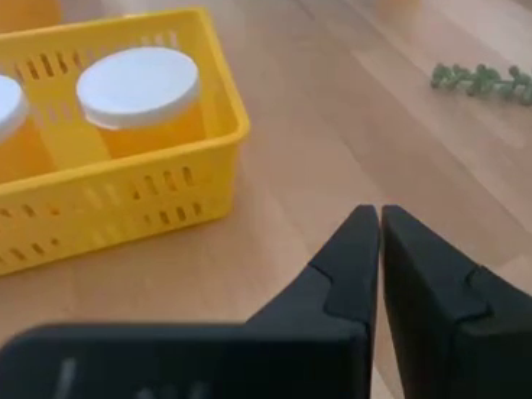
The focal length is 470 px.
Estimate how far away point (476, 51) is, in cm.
33.8
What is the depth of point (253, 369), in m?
0.04
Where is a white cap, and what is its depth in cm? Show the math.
Position in the image: (138, 88)
Endpoints: (80, 101), (197, 72)
Size in the image = √((197 - 80)² + (101 - 72)²) = 121 px
Actual size ≈ 4.4 cm
Distance = focal length × actual size / size in the image = 470 × 4.4 / 121 = 17.1 cm
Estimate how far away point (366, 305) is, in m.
0.06
